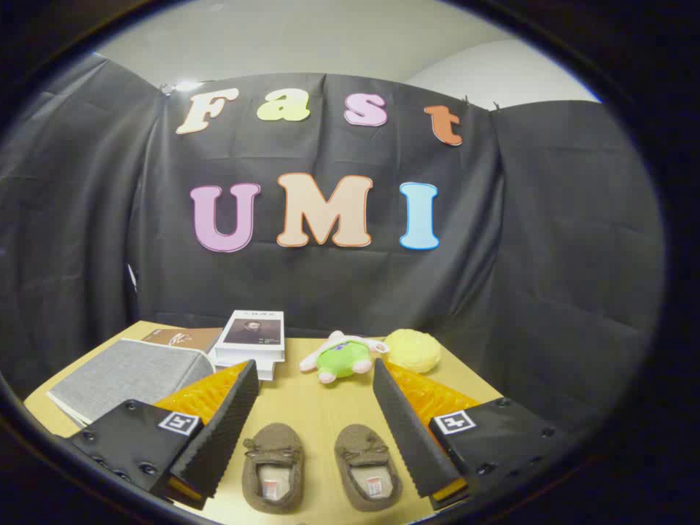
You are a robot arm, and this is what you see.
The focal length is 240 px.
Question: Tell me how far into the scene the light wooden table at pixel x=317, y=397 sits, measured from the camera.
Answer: ~44.6cm.

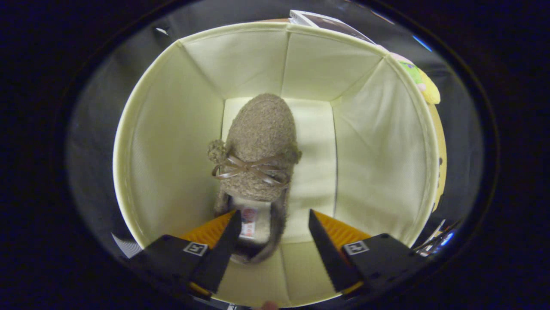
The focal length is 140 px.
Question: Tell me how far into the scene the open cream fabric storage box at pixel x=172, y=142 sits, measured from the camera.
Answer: ~9.7cm.

